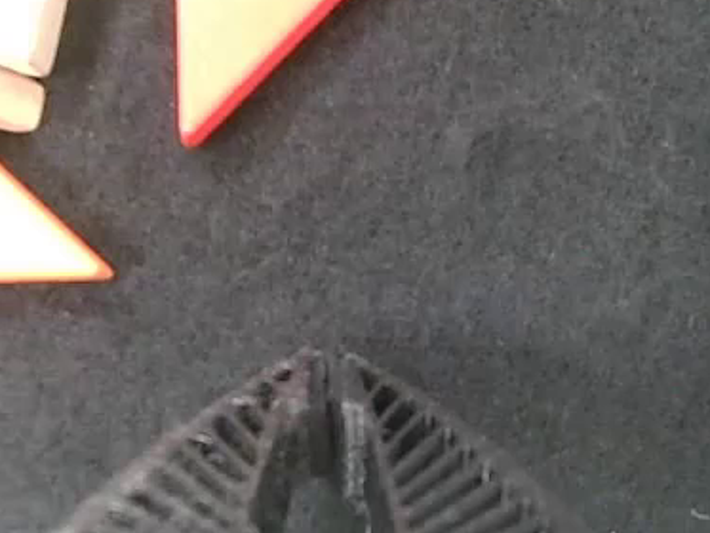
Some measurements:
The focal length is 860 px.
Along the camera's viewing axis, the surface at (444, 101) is 5.8 inches out.
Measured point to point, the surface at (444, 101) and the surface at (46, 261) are 2.8 inches apart.
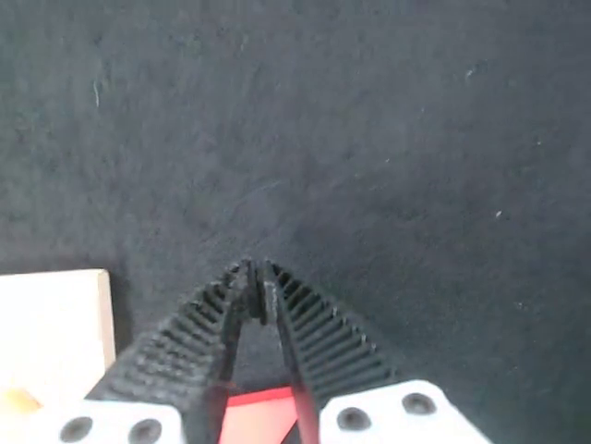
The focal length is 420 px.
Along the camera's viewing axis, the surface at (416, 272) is 5.7 inches out.
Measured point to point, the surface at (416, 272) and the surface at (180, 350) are 3.5 inches apart.
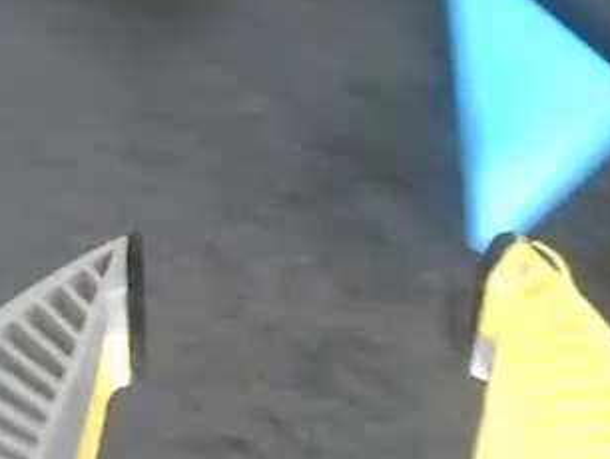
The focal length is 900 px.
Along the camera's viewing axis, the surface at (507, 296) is 4.7 inches out.
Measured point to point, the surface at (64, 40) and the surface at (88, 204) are 1.2 inches apart.
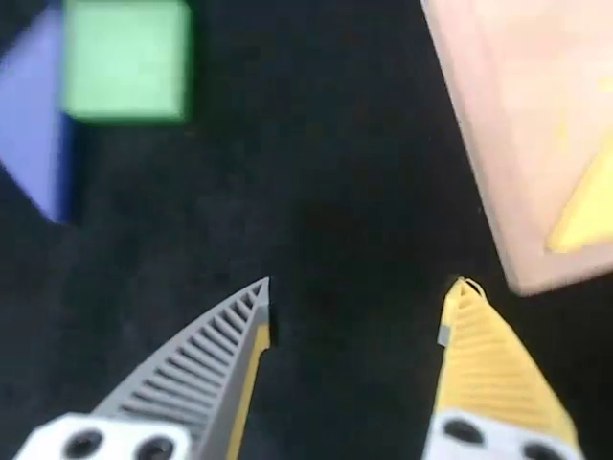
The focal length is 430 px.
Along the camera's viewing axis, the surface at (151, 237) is 5.8 inches out.
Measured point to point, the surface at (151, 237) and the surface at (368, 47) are 3.7 inches apart.
